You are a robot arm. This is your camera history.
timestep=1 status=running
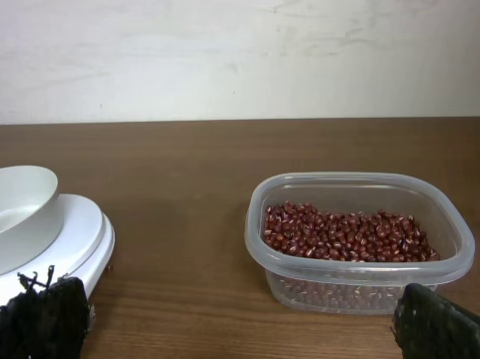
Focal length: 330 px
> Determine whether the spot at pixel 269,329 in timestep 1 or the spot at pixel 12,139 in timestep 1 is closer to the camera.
spot at pixel 269,329 in timestep 1
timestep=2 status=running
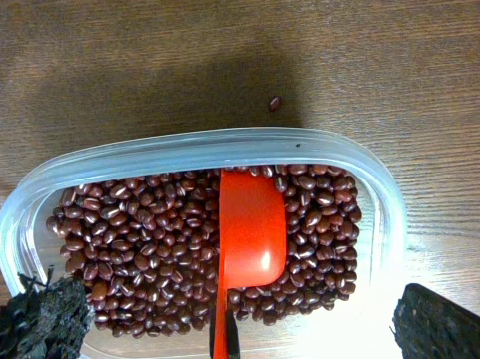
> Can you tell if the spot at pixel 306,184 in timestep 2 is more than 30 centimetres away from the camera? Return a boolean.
false
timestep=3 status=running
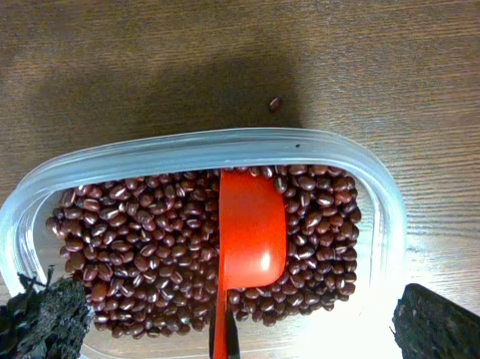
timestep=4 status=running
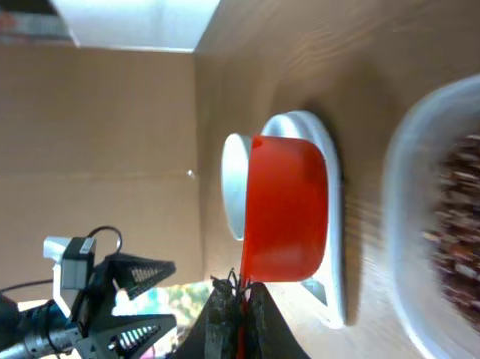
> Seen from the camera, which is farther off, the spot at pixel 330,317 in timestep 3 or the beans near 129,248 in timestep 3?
spot at pixel 330,317 in timestep 3
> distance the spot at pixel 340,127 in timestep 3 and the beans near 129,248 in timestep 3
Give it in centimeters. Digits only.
12.9
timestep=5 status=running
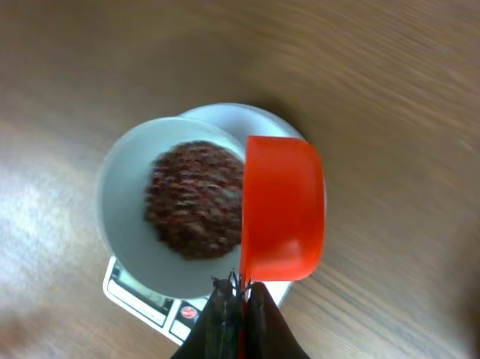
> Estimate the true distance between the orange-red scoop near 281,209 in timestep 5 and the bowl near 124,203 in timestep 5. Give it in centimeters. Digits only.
17.1
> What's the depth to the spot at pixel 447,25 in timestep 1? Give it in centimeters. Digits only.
49.5
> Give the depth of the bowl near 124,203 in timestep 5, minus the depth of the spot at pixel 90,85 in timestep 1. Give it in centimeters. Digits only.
-36.5
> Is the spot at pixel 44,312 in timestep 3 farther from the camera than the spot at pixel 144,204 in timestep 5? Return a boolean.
false
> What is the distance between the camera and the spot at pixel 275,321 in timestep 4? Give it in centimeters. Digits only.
6.8
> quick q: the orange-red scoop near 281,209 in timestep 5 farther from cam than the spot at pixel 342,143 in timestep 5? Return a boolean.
false
